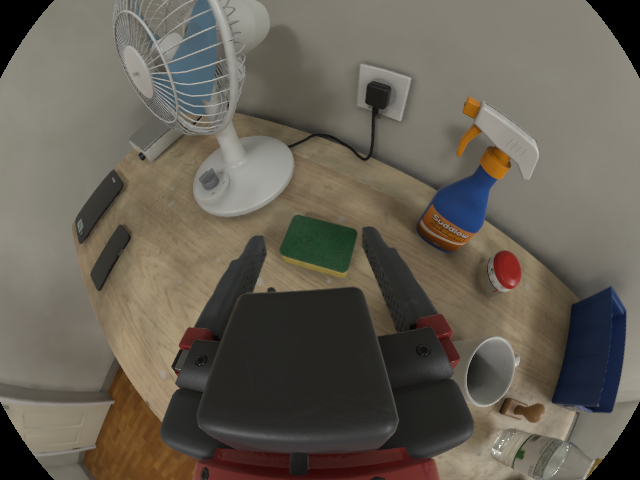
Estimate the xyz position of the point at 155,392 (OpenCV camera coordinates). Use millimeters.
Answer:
(-263, 244, 212)

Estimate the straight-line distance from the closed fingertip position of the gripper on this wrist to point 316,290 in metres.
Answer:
0.119

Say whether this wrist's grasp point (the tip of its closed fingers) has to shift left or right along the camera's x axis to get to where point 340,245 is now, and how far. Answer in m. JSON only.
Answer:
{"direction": "right", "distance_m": 0.032}

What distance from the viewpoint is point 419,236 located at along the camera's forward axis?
12.65 inches

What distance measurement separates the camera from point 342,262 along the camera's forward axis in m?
0.273

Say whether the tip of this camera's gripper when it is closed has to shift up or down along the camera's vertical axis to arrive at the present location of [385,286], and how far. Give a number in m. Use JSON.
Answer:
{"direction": "down", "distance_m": 0.024}

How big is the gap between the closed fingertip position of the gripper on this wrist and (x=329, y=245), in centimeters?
11.7

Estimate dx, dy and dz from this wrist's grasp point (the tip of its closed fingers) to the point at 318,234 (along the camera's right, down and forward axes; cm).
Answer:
(0.3, -0.8, 12.3)

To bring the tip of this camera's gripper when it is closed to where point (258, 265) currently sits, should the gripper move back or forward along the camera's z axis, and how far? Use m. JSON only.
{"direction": "back", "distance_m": 0.025}

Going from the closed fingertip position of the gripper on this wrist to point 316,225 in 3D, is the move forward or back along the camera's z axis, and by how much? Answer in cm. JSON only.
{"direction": "forward", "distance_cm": 12.9}

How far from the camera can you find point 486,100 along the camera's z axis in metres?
0.190

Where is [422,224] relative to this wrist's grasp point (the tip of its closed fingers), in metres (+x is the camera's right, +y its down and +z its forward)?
(0.158, -0.024, 0.129)

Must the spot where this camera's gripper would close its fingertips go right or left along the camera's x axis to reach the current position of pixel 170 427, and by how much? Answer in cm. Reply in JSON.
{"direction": "left", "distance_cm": 3.3}

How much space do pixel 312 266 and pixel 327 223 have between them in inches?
2.48

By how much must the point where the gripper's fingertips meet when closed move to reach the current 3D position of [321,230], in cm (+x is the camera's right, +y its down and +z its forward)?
(0.7, -1.3, 12.5)

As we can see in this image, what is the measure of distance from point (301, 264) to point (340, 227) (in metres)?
0.074

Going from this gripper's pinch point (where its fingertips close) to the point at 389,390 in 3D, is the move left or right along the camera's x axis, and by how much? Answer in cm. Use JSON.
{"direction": "right", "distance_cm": 1.6}

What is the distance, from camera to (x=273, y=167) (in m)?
0.363

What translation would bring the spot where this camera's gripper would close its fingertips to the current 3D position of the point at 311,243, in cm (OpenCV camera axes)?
(-0.6, 0.4, 11.7)

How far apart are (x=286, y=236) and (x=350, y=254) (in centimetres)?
8.9
